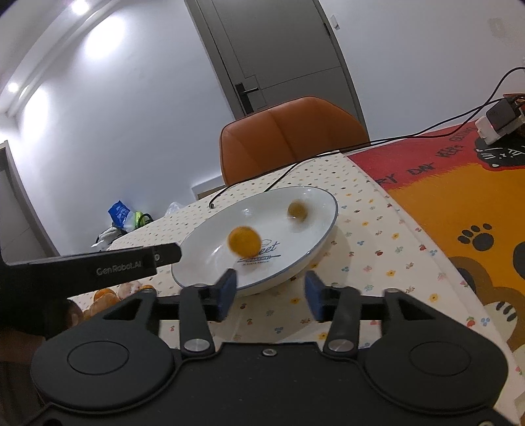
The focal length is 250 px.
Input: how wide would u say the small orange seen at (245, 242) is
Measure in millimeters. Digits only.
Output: 40
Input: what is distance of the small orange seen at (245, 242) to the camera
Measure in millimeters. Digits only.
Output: 277
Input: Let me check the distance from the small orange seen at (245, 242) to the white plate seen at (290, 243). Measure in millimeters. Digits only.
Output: 54
